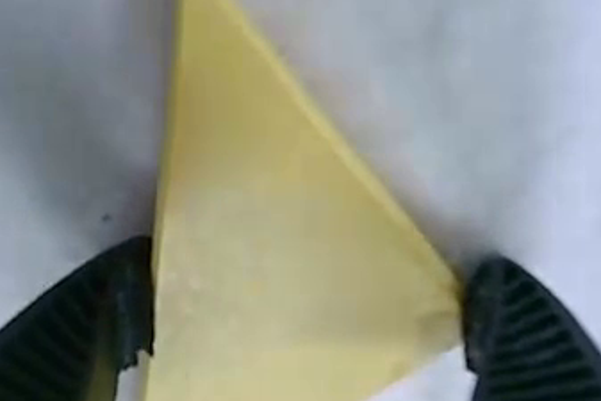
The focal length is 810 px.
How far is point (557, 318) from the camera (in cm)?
10.5
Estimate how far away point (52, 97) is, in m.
0.119
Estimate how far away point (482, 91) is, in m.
0.116
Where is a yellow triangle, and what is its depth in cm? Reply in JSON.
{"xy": [304, 294], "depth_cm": 12.5}
